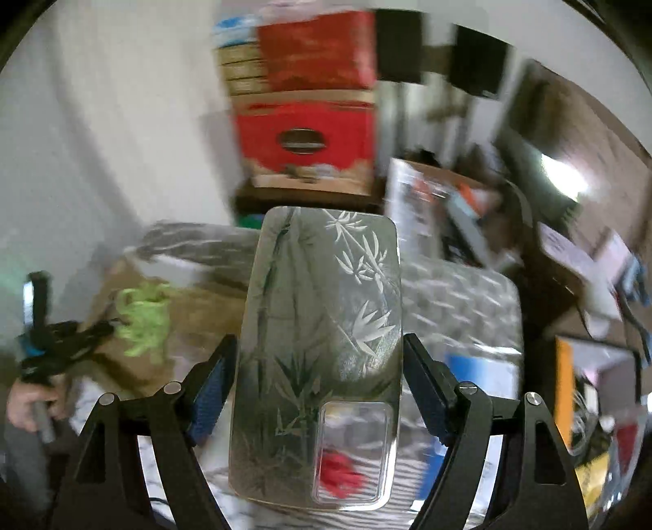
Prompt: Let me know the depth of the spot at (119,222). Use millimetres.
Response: 400

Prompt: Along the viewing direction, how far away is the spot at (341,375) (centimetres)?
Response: 10

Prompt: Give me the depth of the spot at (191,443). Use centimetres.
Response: 5

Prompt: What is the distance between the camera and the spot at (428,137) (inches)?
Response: 34

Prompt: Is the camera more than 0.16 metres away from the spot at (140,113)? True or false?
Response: True.

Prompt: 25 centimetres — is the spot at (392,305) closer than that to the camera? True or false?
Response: True.

